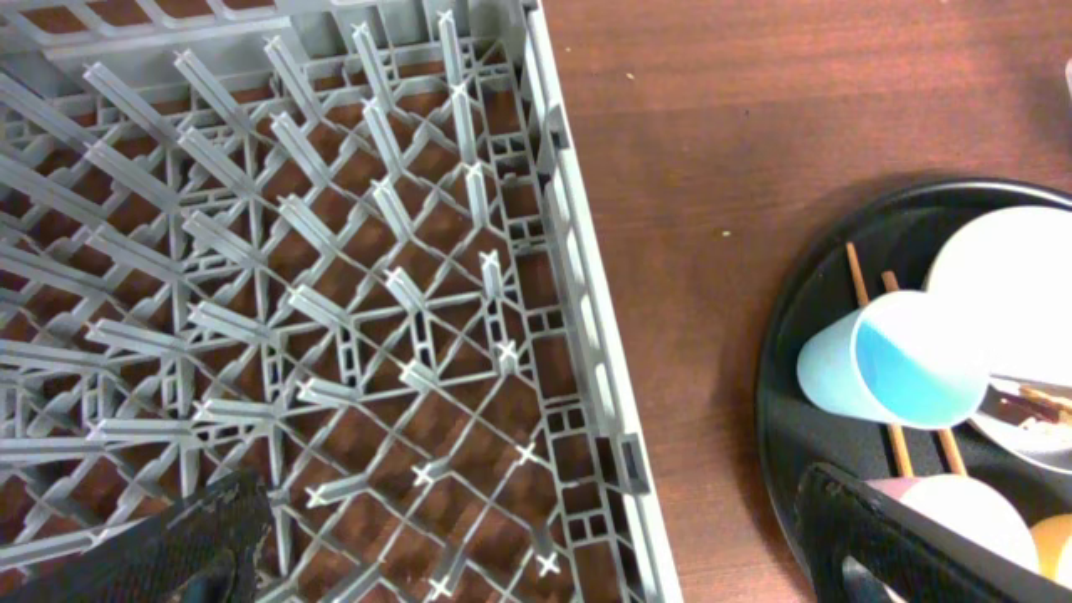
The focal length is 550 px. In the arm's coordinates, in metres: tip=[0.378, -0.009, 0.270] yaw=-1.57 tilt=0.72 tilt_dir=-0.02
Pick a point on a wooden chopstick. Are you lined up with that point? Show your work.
Wooden chopstick: at (901, 459)
Where the gripper would land, going straight down: (525, 462)
Error right in the picture ≈ 0.255 m
Error up in the picture ≈ 0.005 m
Picture right, in the arm's axes = (cos(yaw), sin(yaw)) = (cos(-1.57), sin(-1.57)) = (0.001, -1.000)
Picture up, in the arm's axes = (-sin(yaw), cos(yaw)) = (1.000, 0.001)
Move = error right × picture right + error up × picture up = 0.255 × (0.001, -1.000) + 0.005 × (1.000, 0.001) = (0.005, -0.255) m
Goal = tip + move = (0.378, -0.009) + (0.005, -0.255) = (0.383, -0.264) m
Distance to move = √(0.005² + (-0.255)²) = 0.255 m
Lined up (within 0.02 m)? 0.255 ≥ 0.02, so no
